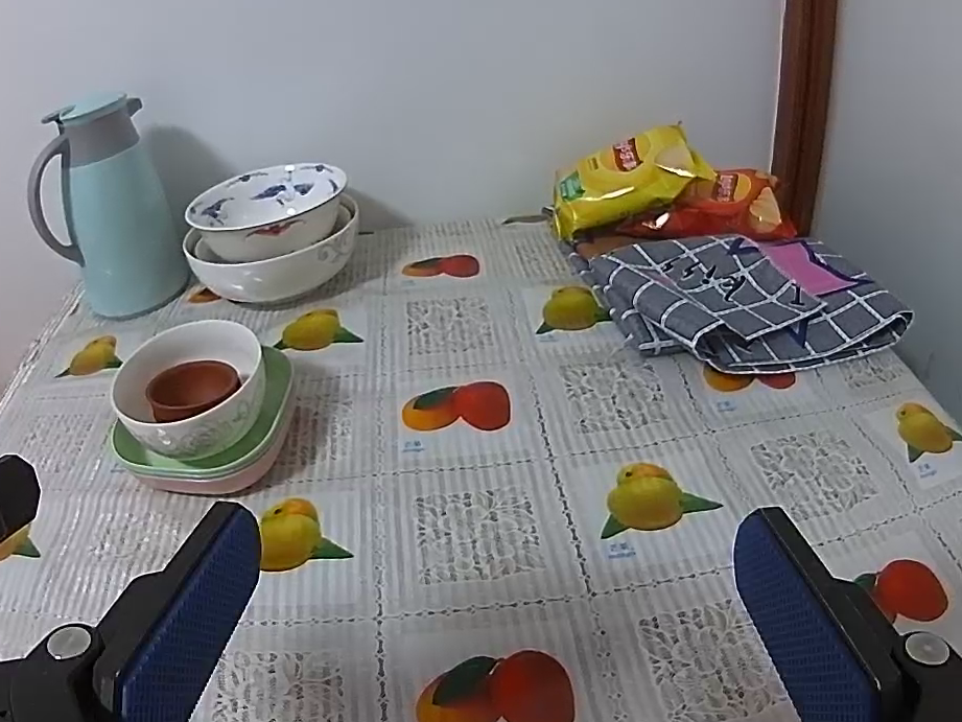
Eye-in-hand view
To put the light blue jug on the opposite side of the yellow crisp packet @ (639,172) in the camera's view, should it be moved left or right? Right
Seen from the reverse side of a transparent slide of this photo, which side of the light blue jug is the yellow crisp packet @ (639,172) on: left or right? Left
